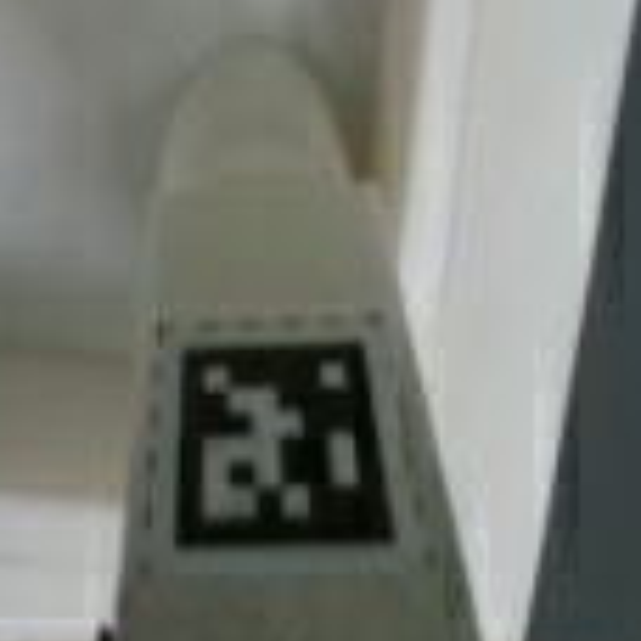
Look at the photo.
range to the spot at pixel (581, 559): 7.3 in
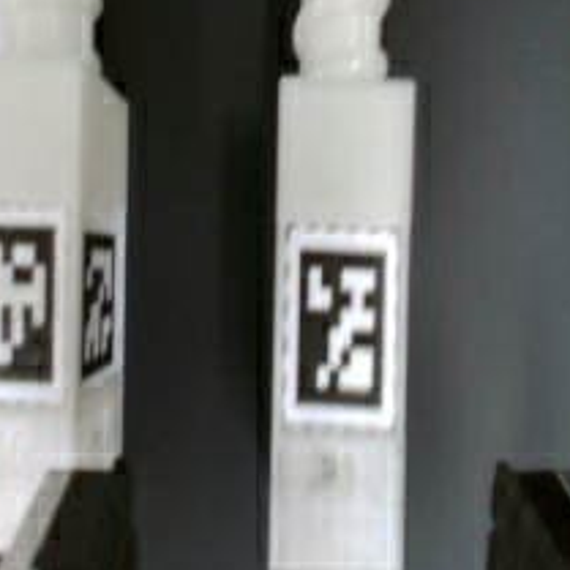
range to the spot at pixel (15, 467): 3.9 in
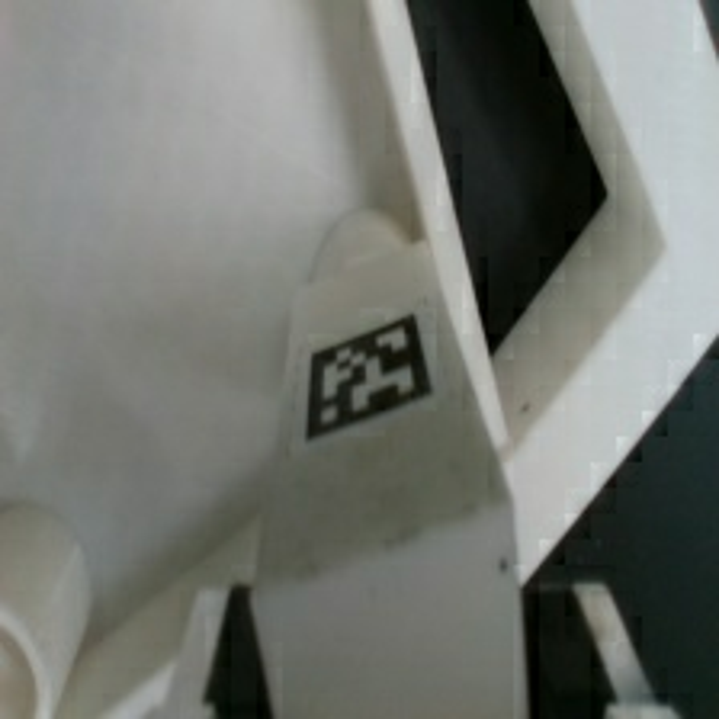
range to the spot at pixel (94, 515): 6.4 in
